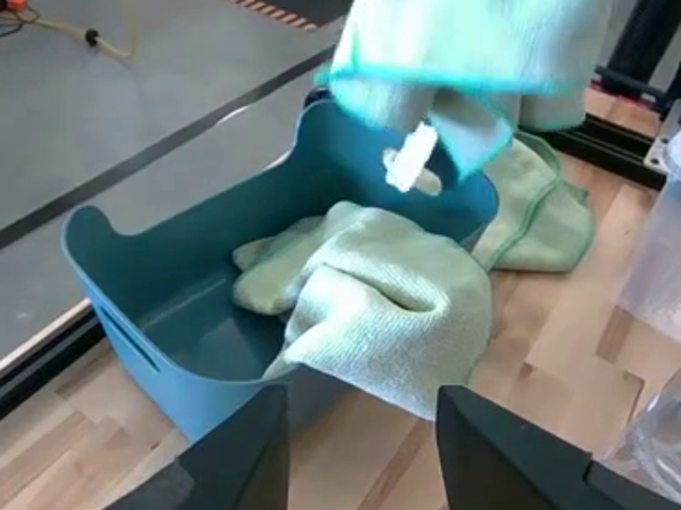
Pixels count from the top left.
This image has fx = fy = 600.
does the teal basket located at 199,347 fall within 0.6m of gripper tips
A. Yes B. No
A

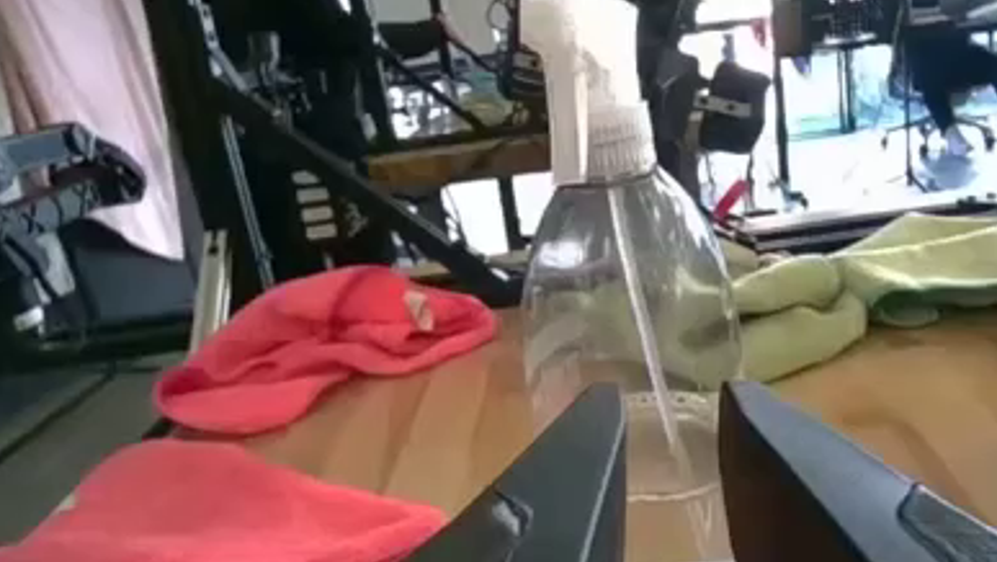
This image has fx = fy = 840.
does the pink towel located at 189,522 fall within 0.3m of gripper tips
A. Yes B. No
B

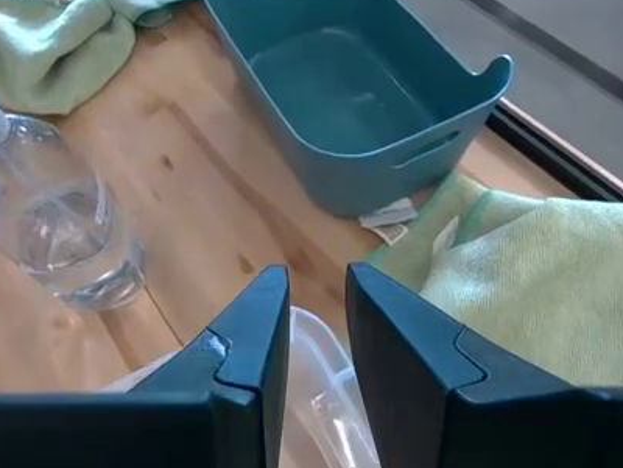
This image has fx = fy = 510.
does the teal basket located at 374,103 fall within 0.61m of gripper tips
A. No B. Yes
B

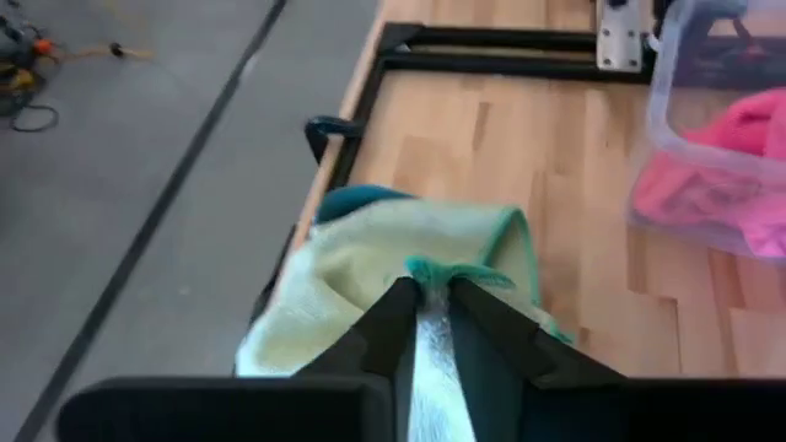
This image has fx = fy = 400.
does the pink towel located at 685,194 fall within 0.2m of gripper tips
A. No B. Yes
A

